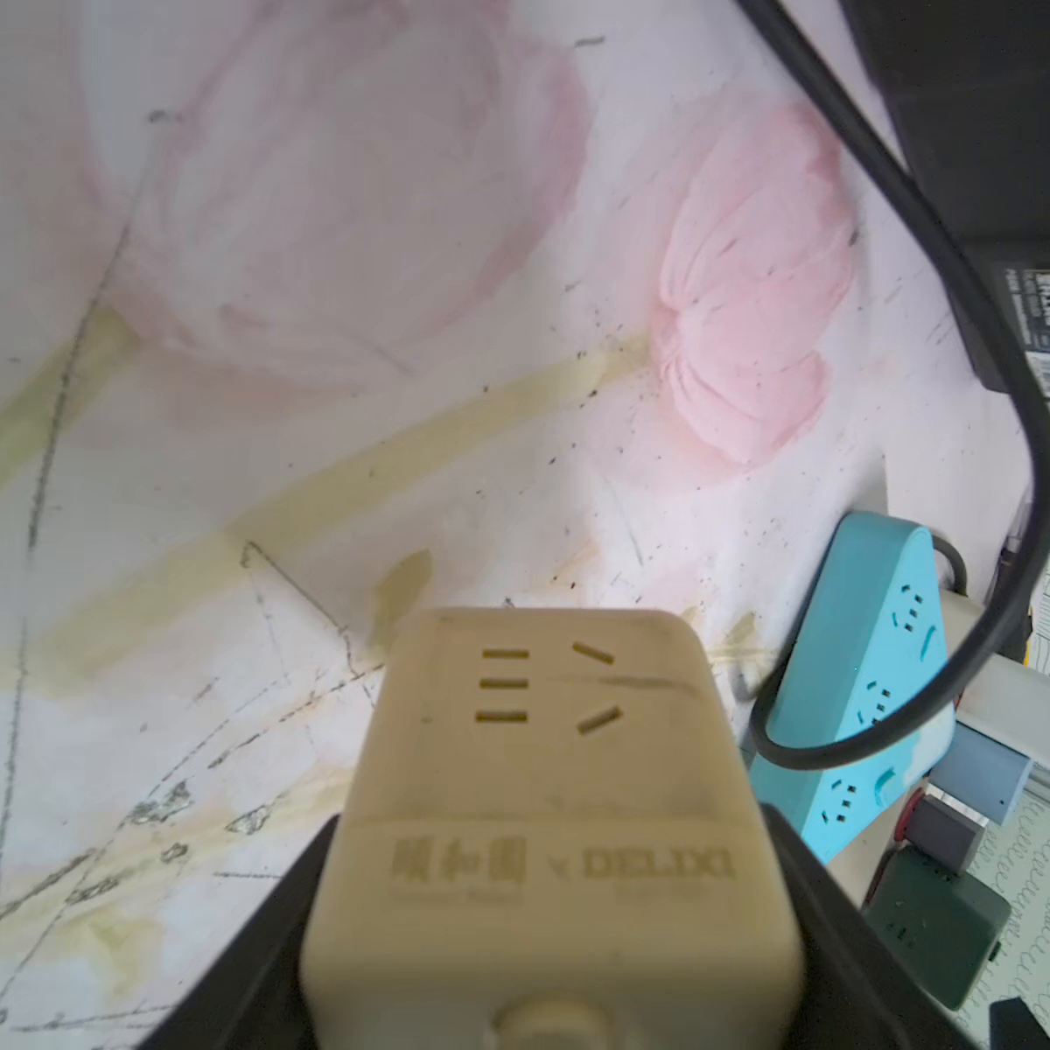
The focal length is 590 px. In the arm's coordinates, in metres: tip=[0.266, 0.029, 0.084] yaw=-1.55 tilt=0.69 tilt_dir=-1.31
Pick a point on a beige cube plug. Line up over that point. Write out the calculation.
Beige cube plug: at (556, 799)
Where the gripper would land: (375, 657)
Error right in the picture ≈ -0.008 m, after correcting for the viewing angle (in raw pixels, the point is right of the landing spot)
Error up in the picture ≈ 0.022 m, after correcting for the viewing angle (in raw pixels, the point is below the landing spot)
Picture right, in the arm's axes = (cos(yaw), sin(yaw)) = (cos(-1.55), sin(-1.55)) = (0.021, -1.000)
Picture up, in the arm's axes = (-sin(yaw), cos(yaw)) = (1.000, 0.021)
Move = error right × picture right + error up × picture up = -0.008 × (0.021, -1.000) + 0.022 × (1.000, 0.021) = (0.022, 0.008) m
Target = tip + move = (0.266, 0.029) + (0.022, 0.008) = (0.288, 0.037) m
Distance to move = √(0.022² + 0.008²) = 0.023 m
Lined up to begin with (within 0.02 m)? 0.023 ≥ 0.02, so no
